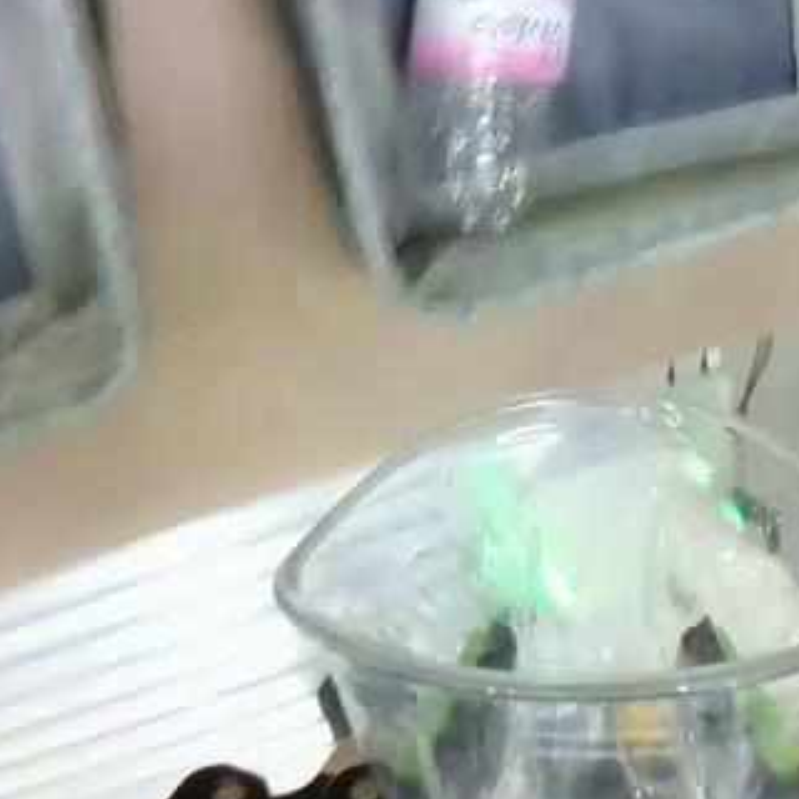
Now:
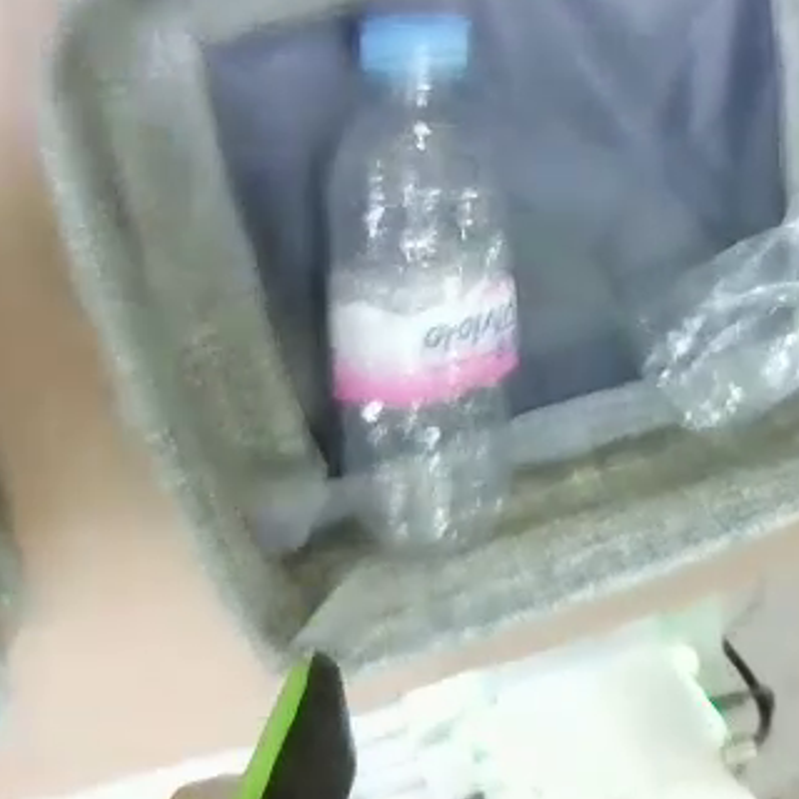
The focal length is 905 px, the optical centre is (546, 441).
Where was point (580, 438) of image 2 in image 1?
[631, 165]
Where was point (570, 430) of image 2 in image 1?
[623, 154]
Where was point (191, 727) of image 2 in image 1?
[275, 451]
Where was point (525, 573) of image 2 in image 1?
[606, 234]
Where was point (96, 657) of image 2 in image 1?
[193, 368]
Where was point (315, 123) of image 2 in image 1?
out of view
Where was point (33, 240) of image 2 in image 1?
out of view
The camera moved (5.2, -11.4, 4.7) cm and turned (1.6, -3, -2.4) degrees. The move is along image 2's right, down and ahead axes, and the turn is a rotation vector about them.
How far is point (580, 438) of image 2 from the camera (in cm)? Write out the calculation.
Same point in image 1: (631, 165)
Lens distortion: too large to triangulate
Depth by eye ≈ 35.5 cm
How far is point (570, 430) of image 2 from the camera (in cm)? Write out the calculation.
Same point in image 1: (623, 154)
Lens distortion: too large to triangulate
Depth by eye ≈ 35.3 cm
